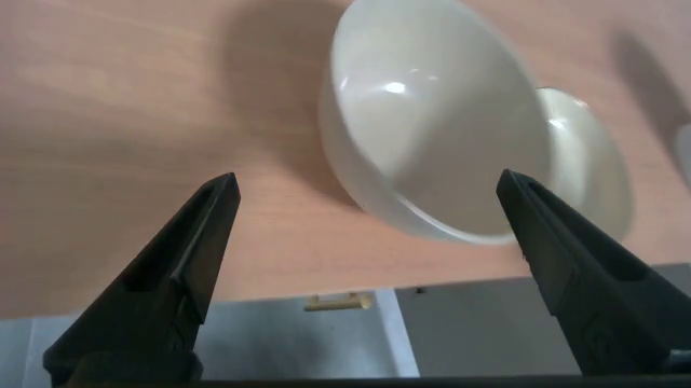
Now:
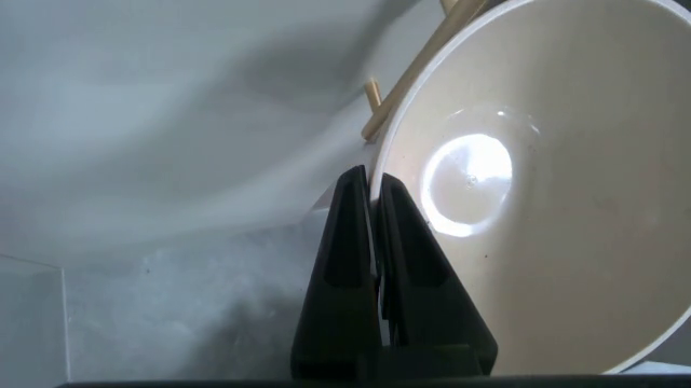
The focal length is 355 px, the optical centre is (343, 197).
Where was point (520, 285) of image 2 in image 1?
out of view
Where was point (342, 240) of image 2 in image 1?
on the gripper
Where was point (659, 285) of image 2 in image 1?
out of view
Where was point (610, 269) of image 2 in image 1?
out of view
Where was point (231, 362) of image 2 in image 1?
out of view
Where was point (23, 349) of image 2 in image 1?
out of view
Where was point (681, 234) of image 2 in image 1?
out of view
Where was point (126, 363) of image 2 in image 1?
out of view
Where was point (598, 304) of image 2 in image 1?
out of view
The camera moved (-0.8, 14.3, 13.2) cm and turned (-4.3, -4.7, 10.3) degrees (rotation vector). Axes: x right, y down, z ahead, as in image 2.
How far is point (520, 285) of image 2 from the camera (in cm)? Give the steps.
Same point in image 1: out of view, so can't triangulate
Depth by eye ≈ 16.6 cm
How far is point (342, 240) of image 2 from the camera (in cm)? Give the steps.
Same point in image 1: it moves with the camera, so can't triangulate
Depth by eye ≈ 9.2 cm
